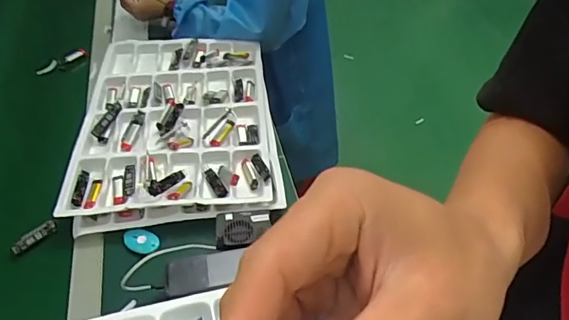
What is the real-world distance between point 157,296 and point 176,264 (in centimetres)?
6.0

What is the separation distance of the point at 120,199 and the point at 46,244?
0.13 metres

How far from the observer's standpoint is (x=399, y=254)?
0.16 meters

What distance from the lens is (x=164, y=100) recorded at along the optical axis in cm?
86.3

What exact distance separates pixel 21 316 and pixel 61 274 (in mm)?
98

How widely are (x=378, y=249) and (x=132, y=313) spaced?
1.148 feet

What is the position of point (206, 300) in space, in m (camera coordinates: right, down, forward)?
(-0.073, 0.132, 0.464)

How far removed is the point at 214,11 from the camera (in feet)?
3.33

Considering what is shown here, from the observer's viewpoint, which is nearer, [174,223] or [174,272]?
[174,272]

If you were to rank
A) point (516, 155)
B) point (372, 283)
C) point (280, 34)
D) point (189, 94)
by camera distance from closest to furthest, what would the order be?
point (372, 283) < point (516, 155) < point (189, 94) < point (280, 34)

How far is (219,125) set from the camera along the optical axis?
81.1cm

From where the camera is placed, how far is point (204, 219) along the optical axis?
0.71 m

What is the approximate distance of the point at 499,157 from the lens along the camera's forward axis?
11.79 inches

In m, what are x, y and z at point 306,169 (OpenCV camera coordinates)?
(0.067, 0.028, 1.501)

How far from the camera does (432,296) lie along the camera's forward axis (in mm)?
152

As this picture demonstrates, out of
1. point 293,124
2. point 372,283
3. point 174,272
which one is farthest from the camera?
point 293,124

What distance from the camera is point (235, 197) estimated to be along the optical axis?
71.7 cm

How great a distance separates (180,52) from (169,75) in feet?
0.24

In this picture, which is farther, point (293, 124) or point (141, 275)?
point (293, 124)

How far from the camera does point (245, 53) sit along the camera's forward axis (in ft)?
3.20

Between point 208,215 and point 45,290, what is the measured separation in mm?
298

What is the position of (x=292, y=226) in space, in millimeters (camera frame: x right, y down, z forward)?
(3, 21, 158)

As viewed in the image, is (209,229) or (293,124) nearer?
(209,229)
